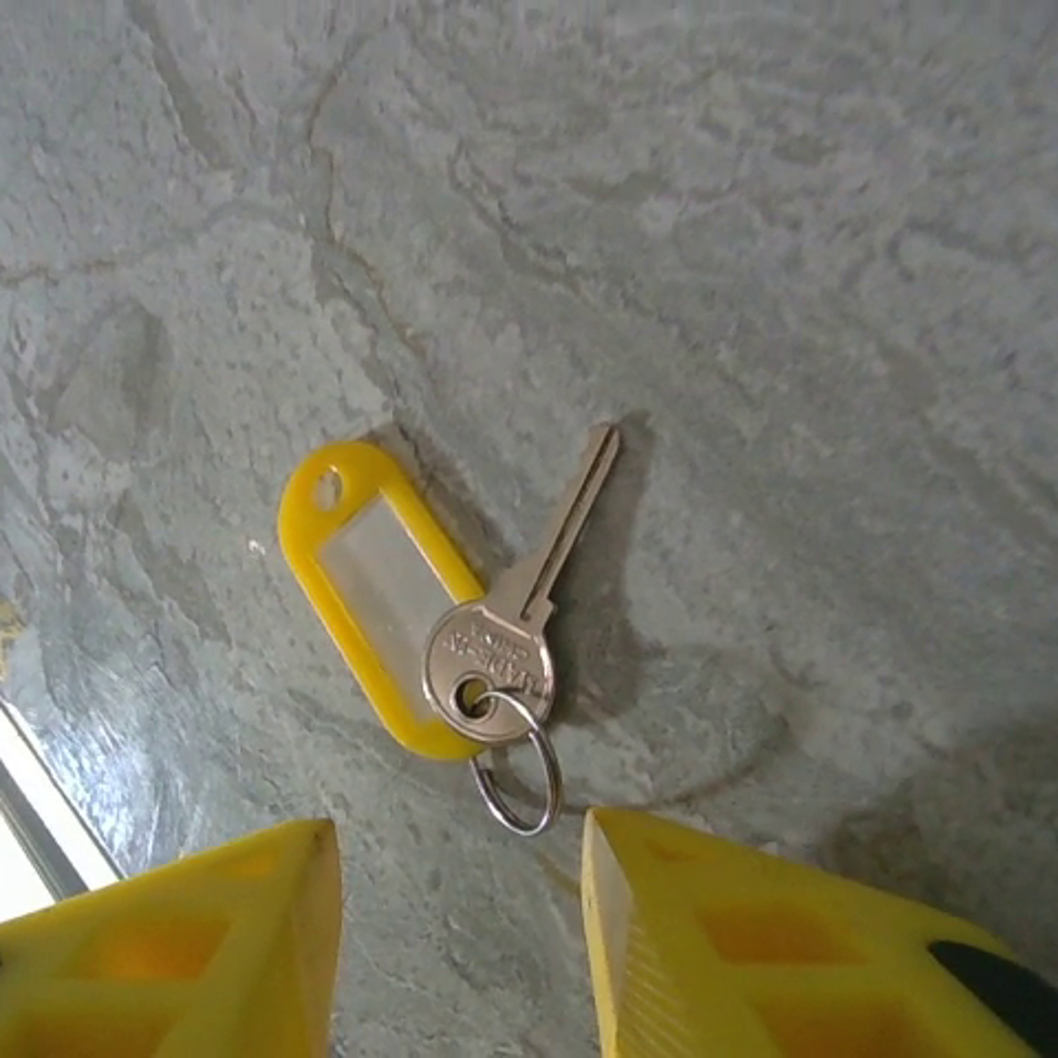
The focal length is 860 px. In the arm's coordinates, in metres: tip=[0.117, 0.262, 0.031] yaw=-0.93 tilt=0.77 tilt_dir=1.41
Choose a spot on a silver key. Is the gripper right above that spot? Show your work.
Silver key: pixel (521, 620)
Spot straight below the gripper: (538, 820)
Offset right in the picture ≈ -0.001 m
Offset up in the picture ≈ 0.026 m
Picture right, in the arm's axes = (cos(yaw), sin(yaw)) = (cos(-0.93), sin(-0.93)) = (0.598, -0.802)
Picture up, in the arm's axes = (-sin(yaw), cos(yaw)) = (0.802, 0.598)
Move = offset right · picture right + offset up · picture up = -0.001 · (0.598, -0.802) + 0.026 · (0.802, 0.598) = (0.020, 0.016) m
New position = tip + move = (0.117, 0.262) + (0.020, 0.016) = (0.137, 0.278) m
Distance to move = √(0.020² + 0.016²) = 0.026 m
Lined up (within 0.02 m)? 0.026 ≥ 0.02, so no
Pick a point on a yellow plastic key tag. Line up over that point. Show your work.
Yellow plastic key tag: pixel (373, 591)
Spot straight below the gripper: (538, 820)
Offset right in the picture ≈ -0.024 m
Offset up in the picture ≈ 0.029 m
Picture right, in the arm's axes = (cos(yaw), sin(yaw)) = (cos(-0.93), sin(-0.93)) = (0.598, -0.802)
Picture up, in the arm's axes = (-sin(yaw), cos(yaw)) = (0.802, 0.598)
Move = offset right · picture right + offset up · picture up = -0.024 · (0.598, -0.802) + 0.029 · (0.802, 0.598) = (0.009, 0.037) m
New position = tip + move = (0.117, 0.262) + (0.009, 0.037) = (0.126, 0.299) m
Distance to move = √(0.009² + 0.037²) = 0.038 m
Already lined up (within 0.02 m)? 0.038 ≥ 0.02, so no
